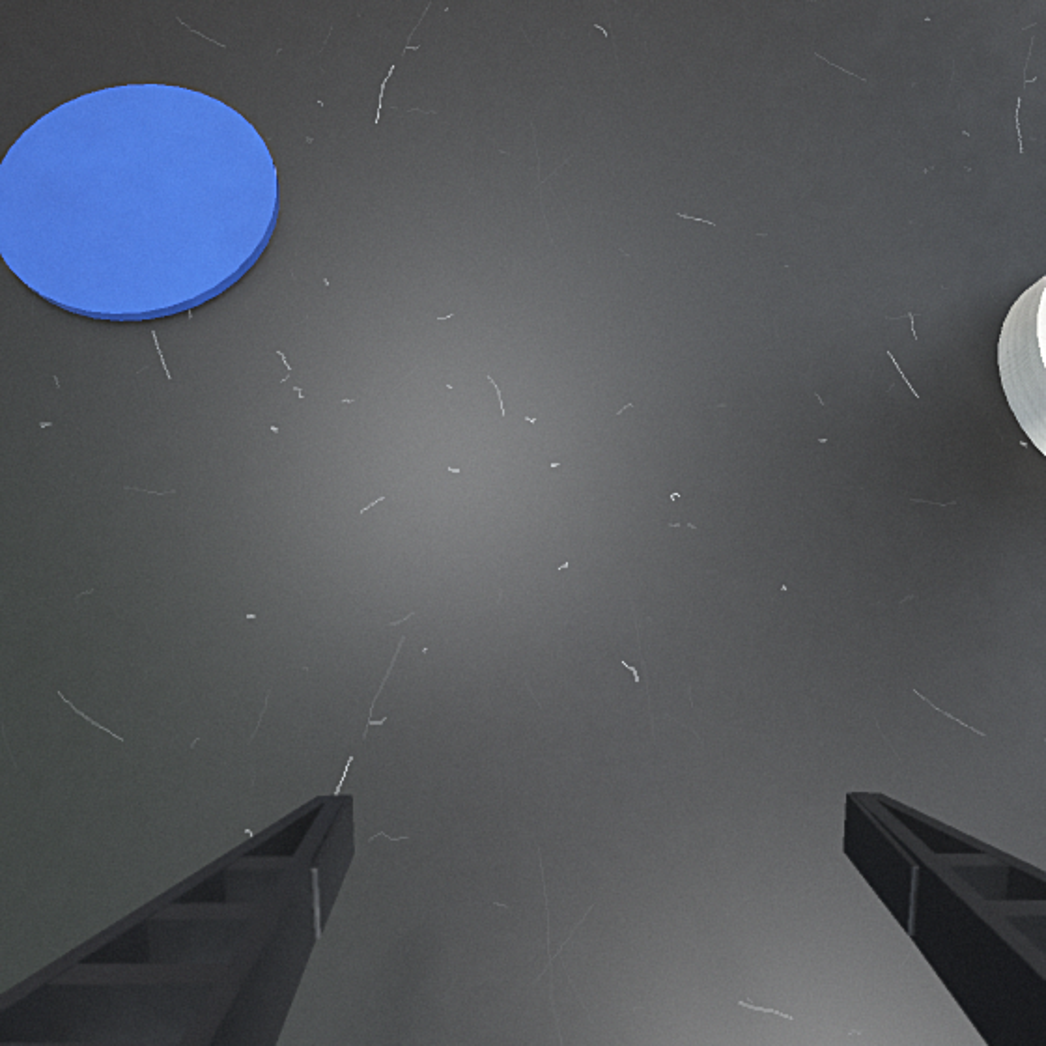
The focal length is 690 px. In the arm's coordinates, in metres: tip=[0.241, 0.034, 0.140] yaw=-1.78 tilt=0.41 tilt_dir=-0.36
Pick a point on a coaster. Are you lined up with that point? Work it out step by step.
Coaster: pixel (137, 202)
Spot straight below the gripper: (539, 771)
Offset right in the image ≈ -0.129 m
Offset up in the image ≈ 0.177 m
Image right, in the arm's axes = (cos(yaw), sin(yaw)) = (cos(-1.78), sin(-1.78)) = (-0.208, -0.978)
Image up, in the arm's axes = (-sin(yaw), cos(yaw)) = (0.978, -0.208)
Move = offset right × image right + offset up × image up = -0.129 × (-0.208, -0.978) + 0.177 × (0.978, -0.208) = (0.200, 0.089) m
Goal = tip + move = (0.241, 0.034) + (0.200, 0.089) = (0.441, 0.123) m
Distance to move = √(0.200² + 0.089²) = 0.219 m
Lined up (within 0.02 m)? 0.219 ≥ 0.02, so no
